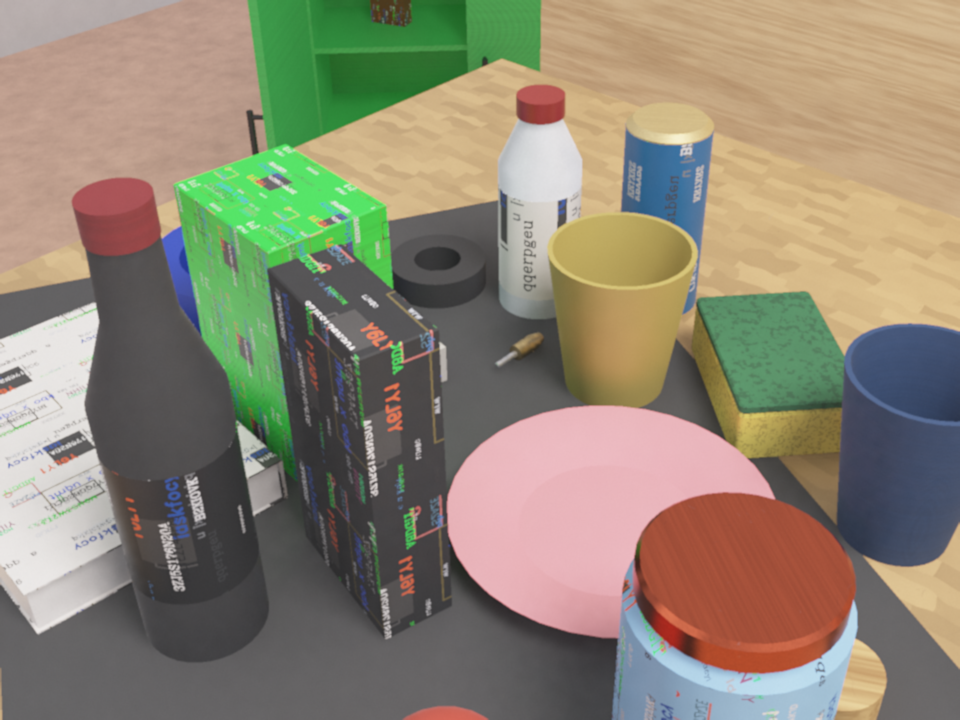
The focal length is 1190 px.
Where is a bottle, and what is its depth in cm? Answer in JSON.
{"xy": [535, 199], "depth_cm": 73.0}
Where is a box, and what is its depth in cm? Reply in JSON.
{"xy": [366, 433], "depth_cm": 49.0}
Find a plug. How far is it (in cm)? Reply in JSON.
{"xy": [522, 348], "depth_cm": 74.1}
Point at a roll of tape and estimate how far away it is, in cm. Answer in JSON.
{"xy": [438, 284], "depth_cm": 78.4}
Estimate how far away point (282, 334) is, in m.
0.538
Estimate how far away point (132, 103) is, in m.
3.103
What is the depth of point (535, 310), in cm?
77.9
